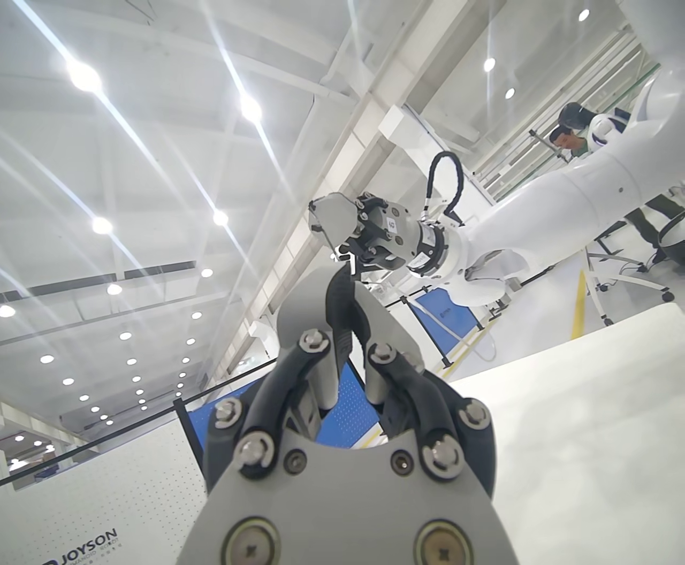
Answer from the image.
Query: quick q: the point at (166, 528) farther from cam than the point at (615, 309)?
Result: No
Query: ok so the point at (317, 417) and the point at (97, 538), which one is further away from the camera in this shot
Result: The point at (97, 538)
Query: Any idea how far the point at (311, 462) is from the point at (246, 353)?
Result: About 710 centimetres
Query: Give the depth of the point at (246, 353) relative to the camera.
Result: About 643 centimetres
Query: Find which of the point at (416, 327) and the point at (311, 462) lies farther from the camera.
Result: The point at (416, 327)
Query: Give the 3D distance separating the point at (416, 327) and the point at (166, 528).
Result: About 298 centimetres
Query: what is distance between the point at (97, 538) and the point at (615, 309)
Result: About 368 centimetres
